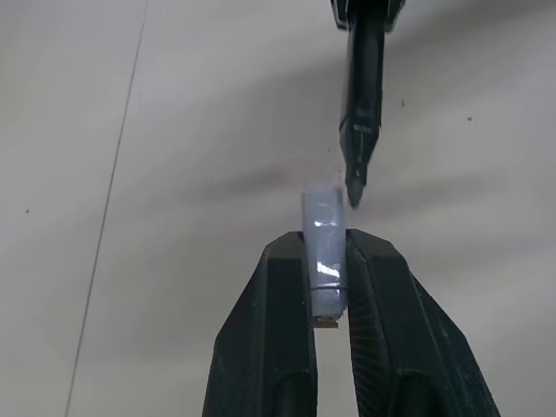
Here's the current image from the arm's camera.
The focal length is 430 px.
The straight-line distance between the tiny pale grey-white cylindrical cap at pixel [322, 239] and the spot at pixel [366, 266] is 0.7 inches.
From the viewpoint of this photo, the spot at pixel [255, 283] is 3.0 inches away.
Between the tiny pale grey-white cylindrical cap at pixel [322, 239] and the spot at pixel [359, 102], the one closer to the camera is the tiny pale grey-white cylindrical cap at pixel [322, 239].
